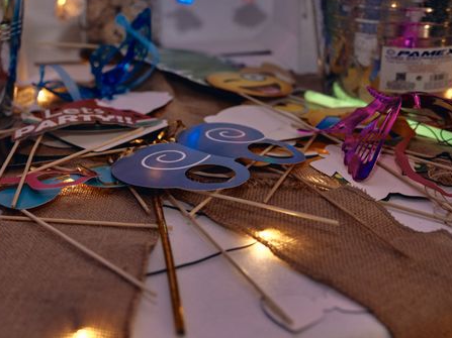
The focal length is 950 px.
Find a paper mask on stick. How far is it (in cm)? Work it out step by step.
Location: (174, 169)
Edges: (112, 165), (249, 172)
Size in pixels = sqrt((249 - 112)^2 + (172 - 165)^2) = 137 px
True size: about 14.7 cm
Depth = focal length * true size / size in pixels = 950 * 14.7 / 137 = 101.9 cm
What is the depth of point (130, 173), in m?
1.007
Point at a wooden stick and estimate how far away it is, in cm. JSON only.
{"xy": [85, 223], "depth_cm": 95.1}
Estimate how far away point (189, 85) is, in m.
1.344
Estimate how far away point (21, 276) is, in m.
0.877
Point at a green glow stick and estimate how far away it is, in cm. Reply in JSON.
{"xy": [416, 125], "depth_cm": 113.6}
